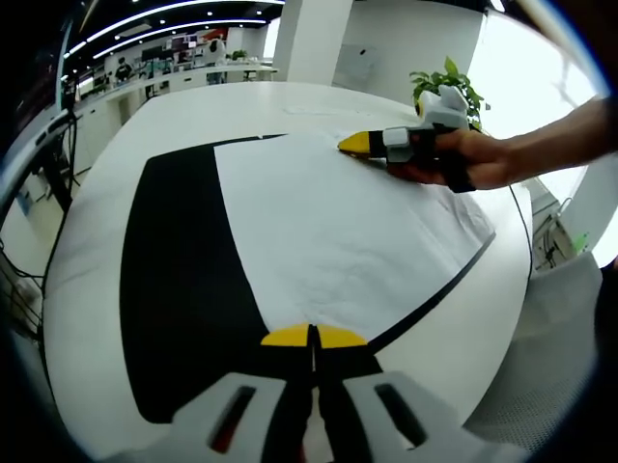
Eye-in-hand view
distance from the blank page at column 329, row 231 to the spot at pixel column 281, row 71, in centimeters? Looks like 297.6 cm.
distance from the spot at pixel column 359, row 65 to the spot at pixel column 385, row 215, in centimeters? Looks like 342.0 cm.
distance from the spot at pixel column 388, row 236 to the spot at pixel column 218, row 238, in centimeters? Looks like 15.2 cm.
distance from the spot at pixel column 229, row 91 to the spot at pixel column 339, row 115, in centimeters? Looks like 43.2 cm.
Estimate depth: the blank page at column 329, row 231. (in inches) Somewhere near 7.0 in.
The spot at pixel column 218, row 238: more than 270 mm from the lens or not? No
